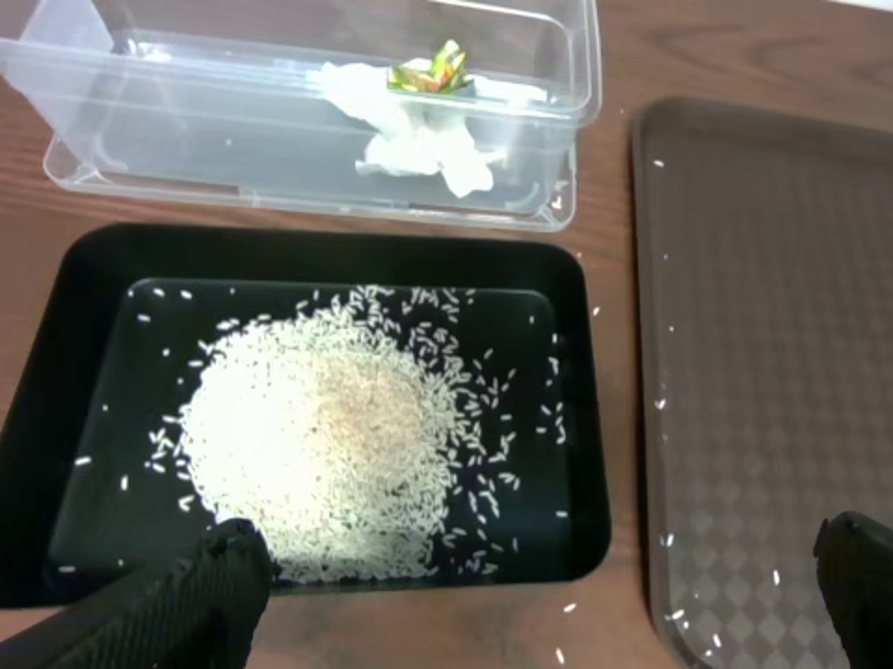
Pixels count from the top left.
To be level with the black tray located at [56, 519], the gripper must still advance 14.3 centimeters.
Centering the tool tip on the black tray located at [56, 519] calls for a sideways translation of 22.7 centimeters left.
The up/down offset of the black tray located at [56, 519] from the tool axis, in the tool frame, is 13.0 centimeters down.
